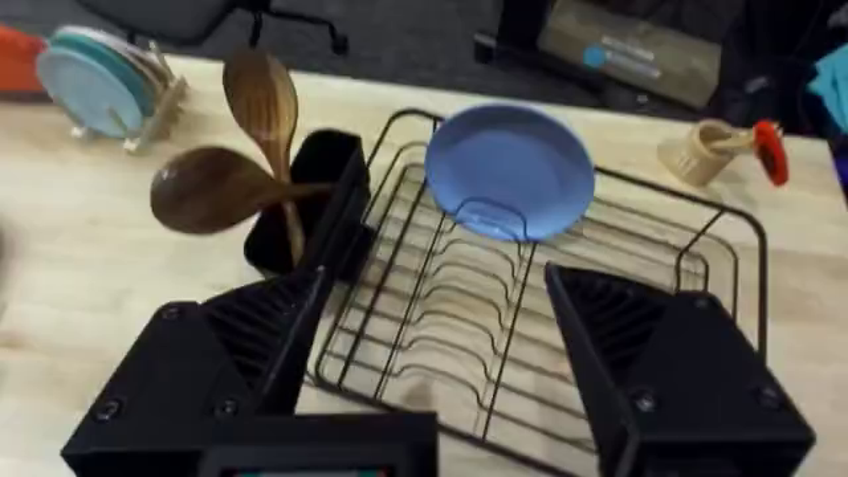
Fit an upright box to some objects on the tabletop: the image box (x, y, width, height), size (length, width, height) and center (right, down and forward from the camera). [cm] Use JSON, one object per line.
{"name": "wooden mug", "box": [659, 119, 94, 68], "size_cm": [6.2, 6.2, 7.8], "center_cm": [34.0, -10.7, 59.1]}

